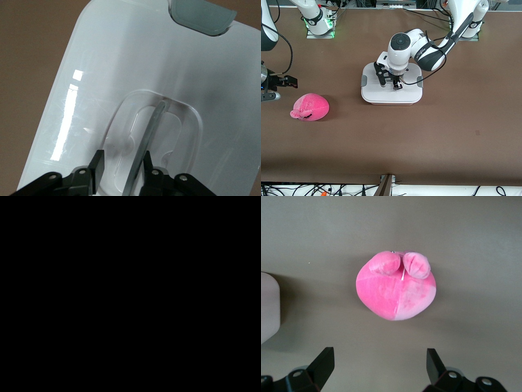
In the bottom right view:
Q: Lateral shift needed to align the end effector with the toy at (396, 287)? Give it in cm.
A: 2.0 centimetres to the right
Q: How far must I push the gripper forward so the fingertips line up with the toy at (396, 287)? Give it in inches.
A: Approx. 5.9 inches
